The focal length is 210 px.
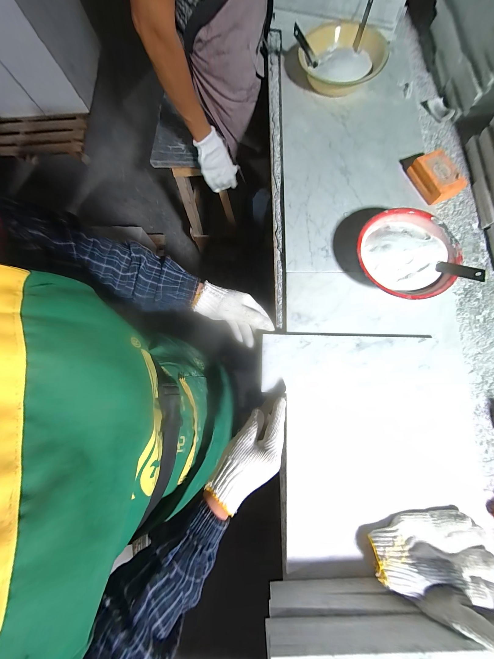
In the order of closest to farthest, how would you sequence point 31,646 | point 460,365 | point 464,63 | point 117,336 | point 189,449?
point 31,646
point 117,336
point 189,449
point 460,365
point 464,63

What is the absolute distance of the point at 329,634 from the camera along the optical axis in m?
0.26

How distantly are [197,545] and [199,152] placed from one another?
83.4 centimetres

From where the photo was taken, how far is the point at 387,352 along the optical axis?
1.183ft

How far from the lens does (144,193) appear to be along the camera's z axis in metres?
1.38

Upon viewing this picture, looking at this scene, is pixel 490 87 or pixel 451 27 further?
pixel 451 27

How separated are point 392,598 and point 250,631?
116.1 centimetres

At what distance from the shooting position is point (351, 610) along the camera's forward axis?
27.5 centimetres

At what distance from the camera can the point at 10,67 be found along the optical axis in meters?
1.28

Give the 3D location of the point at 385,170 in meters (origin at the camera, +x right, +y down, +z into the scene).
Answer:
(0.291, -0.334, 0.436)

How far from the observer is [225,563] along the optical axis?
1.11 meters

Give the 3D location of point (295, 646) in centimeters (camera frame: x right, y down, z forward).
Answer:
(5.8, 37.4, 24.5)

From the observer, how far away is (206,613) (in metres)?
0.98

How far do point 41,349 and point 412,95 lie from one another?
2.715 ft

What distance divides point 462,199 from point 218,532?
0.72m

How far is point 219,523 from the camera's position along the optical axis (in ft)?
0.83

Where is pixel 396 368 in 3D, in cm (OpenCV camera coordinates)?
(25.6, 6.6, 35.6)

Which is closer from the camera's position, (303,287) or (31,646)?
(31,646)

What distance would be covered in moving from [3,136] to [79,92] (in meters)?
0.64

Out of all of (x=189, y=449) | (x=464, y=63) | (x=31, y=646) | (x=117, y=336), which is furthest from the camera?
(x=464, y=63)

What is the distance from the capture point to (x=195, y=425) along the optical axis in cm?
30.9

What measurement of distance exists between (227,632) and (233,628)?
29mm

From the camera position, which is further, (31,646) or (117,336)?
(117,336)
